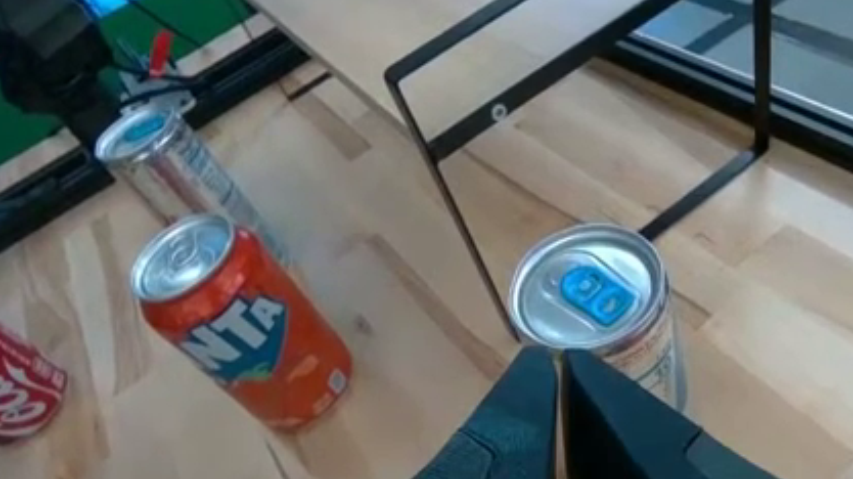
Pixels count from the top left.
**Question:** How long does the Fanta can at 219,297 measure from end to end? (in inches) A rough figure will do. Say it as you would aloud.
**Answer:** five inches

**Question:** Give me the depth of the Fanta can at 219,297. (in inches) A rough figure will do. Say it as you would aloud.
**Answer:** twelve inches

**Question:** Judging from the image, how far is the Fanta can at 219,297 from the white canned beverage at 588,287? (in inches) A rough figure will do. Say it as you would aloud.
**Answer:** seven inches

